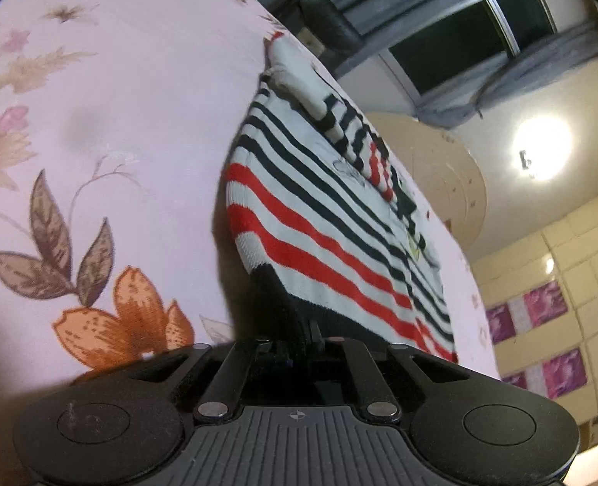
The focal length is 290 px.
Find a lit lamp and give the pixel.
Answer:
(541, 148)

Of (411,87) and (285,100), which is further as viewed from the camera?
(411,87)

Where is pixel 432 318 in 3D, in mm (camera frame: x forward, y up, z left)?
(369, -104, -189)

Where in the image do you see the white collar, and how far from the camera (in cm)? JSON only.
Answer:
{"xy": [294, 75], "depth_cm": 27.6}

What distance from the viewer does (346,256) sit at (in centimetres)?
23.1

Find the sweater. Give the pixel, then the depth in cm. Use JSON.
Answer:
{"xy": [329, 206], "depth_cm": 24.6}

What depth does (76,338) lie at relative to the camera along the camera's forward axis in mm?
73

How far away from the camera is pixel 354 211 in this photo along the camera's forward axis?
0.285 m

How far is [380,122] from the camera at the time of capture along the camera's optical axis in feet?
5.612

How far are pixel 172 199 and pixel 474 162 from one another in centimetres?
230.8

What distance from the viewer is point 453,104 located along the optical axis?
5.239ft

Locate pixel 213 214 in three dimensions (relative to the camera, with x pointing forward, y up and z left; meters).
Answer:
(0.148, 0.015, 0.045)

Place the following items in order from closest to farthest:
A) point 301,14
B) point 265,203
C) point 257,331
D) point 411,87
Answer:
point 257,331 < point 265,203 < point 301,14 < point 411,87

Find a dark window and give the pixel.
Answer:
[464, 36]

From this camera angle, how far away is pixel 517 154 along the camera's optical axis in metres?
1.751

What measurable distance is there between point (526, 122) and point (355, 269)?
229.4 cm

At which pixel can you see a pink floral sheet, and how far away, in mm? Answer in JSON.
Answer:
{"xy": [124, 125], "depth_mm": 121}

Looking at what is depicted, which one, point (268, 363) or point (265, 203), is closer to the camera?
point (268, 363)

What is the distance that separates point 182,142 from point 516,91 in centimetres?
211.4

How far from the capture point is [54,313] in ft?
0.228

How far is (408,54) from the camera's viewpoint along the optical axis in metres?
1.423

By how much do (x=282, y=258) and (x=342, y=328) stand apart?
0.205 ft
